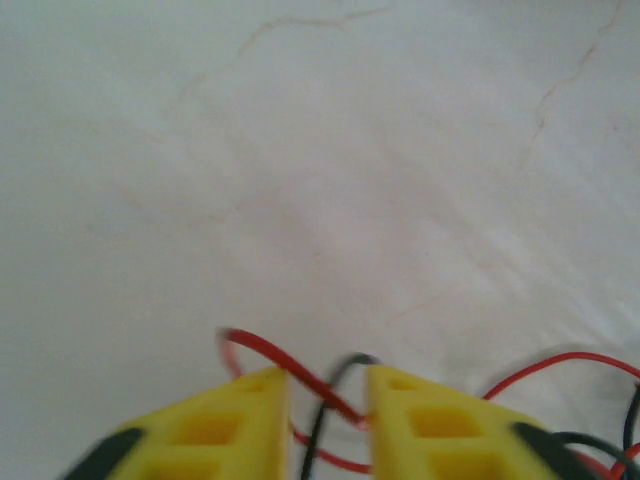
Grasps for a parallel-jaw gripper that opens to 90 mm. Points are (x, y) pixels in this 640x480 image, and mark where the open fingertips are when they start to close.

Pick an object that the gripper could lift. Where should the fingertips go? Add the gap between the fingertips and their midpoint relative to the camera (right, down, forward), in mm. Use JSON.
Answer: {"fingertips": [[238, 392], [279, 300]], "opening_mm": 41, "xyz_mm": [-26, 44, 165]}

